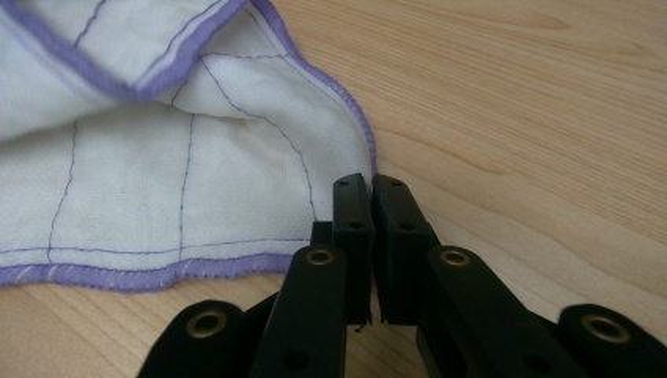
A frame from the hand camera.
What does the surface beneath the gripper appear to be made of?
The surface appears to be made of wood or a wood-effect material.
Would you say the surface at (445, 311) sits under 30 mm away from the camera? True or false?
False
please estimate depth for the surface at (54, 255)
Report lengths in mm.
About 96 mm.
Need depth of the surface at (158, 221) from the camera. Report lengths in mm.
100 mm or so.
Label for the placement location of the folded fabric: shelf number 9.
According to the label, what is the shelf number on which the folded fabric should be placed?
Shelf number 9.
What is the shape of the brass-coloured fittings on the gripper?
The brass-coloured fittings are round and ring-shaped.
distance from camera to the cloth at (158, 158), in mm?
Somewhere near 110 mm.
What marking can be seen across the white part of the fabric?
Thin, dark stitched lines run across the white part of the fabric.
